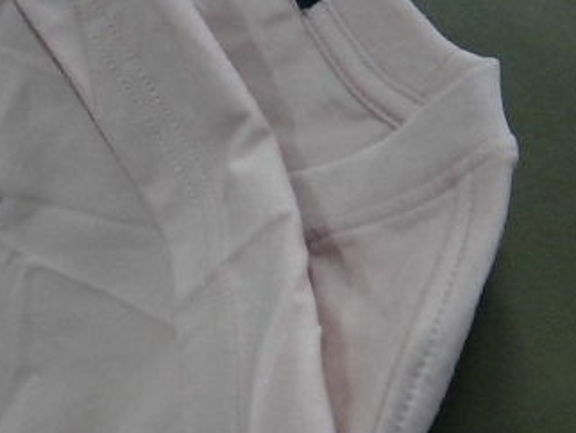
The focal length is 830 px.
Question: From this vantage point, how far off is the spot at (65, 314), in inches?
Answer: 9.5 inches

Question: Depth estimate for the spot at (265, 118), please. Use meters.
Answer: 0.231 meters

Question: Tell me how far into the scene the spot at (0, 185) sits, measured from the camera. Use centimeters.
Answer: 24.2 centimeters

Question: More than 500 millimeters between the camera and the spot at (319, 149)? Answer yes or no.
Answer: no

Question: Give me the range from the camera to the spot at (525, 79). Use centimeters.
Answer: 22.8 centimeters

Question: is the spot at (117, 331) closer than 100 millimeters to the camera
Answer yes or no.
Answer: no

